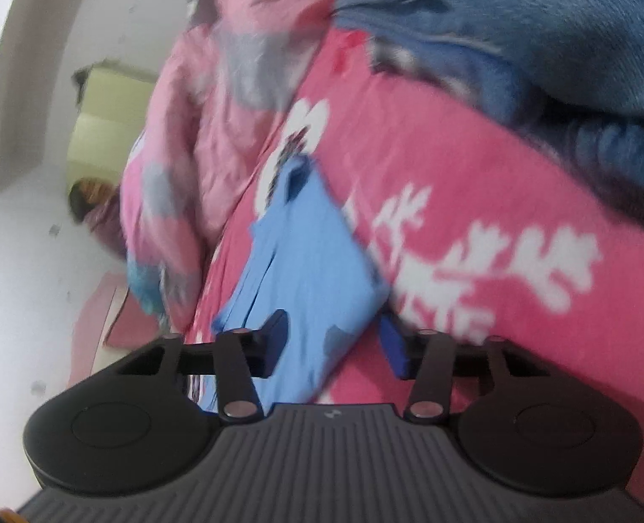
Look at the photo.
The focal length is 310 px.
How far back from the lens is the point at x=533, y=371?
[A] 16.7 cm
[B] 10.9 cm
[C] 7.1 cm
[C]
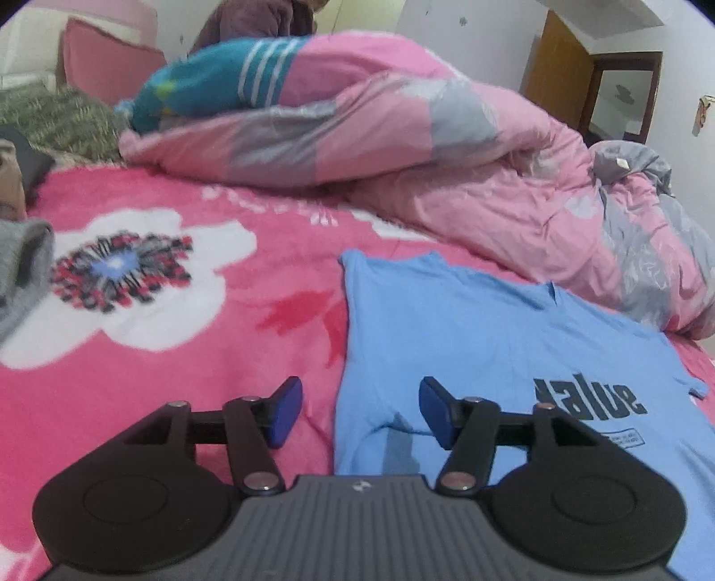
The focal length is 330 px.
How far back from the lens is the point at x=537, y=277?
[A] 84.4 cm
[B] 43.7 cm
[B]
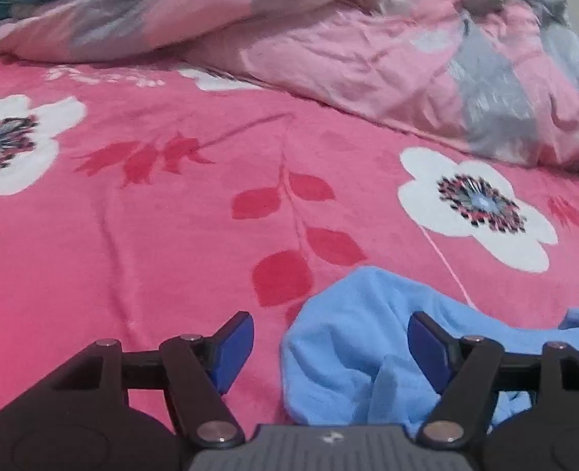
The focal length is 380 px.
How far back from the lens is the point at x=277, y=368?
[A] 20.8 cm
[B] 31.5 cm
[A]
